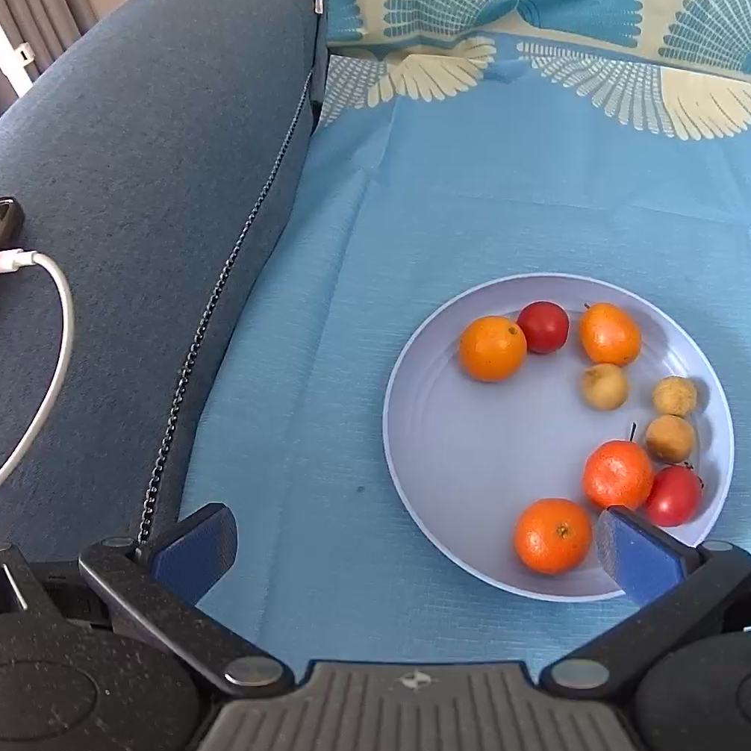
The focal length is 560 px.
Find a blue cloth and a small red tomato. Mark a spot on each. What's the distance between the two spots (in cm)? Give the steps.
Blue cloth: at (421, 201), depth ≈ 39.9 cm
Small red tomato: at (546, 323), depth ≈ 31.7 cm
Gap in the image plane ≈ 12.2 cm
Depth gap = 39.9 - 31.7 = 8.2 cm
Distance = √(gap in the image plane² + depth gap²) = √(12.2² + 8.2²) = 14.7 cm
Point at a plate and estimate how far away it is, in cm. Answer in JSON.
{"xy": [475, 451], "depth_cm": 29.8}
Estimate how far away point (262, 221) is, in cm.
38.2
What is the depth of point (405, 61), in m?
0.491
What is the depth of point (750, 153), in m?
0.422
